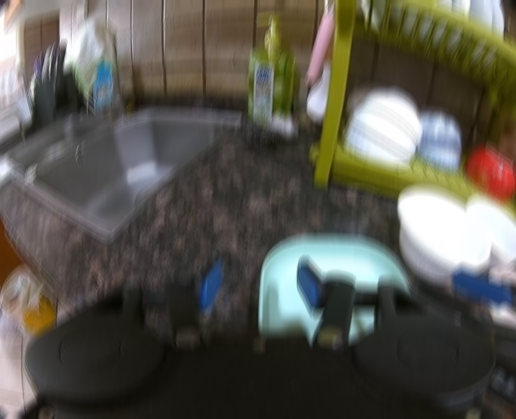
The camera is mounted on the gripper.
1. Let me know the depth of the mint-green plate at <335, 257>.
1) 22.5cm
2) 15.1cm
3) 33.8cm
1
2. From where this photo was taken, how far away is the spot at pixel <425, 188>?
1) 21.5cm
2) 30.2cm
2
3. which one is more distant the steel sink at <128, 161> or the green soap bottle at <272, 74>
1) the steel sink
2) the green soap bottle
1
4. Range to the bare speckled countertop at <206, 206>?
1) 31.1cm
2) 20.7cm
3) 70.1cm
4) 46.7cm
1
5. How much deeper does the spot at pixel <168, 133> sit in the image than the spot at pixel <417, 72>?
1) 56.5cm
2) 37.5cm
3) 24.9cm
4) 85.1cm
3
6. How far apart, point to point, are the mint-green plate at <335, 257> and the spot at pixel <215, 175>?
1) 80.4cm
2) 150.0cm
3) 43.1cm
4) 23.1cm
4
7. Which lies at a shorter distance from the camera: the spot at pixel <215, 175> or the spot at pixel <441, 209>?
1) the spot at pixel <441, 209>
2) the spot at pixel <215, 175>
1
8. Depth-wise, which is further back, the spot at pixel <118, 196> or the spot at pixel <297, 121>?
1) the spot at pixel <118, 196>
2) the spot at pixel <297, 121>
1
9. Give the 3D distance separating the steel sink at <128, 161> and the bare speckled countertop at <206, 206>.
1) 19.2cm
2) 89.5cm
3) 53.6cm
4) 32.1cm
3
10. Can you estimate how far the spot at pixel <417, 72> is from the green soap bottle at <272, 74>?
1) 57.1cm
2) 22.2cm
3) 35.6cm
3
